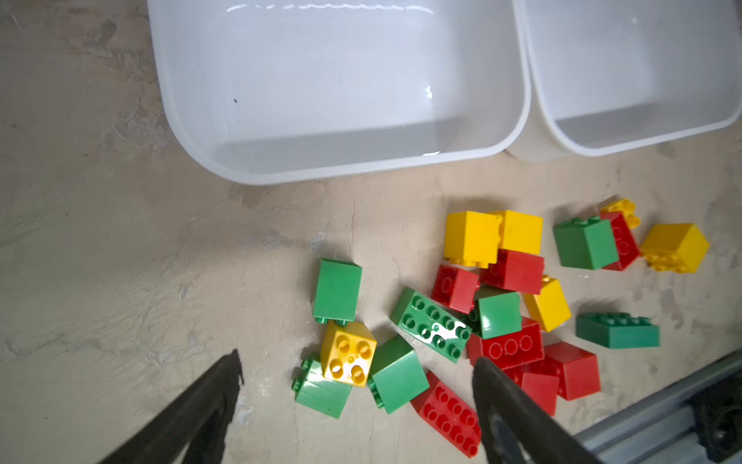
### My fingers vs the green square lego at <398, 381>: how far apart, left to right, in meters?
Right 0.033 m.

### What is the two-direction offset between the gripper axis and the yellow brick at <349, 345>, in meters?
Left 0.004 m, down 0.067 m.

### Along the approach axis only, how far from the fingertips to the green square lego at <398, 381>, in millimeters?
67 mm.

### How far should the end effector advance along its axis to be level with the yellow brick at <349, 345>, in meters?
0.068 m.

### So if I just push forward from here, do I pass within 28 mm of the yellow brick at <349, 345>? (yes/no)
No.

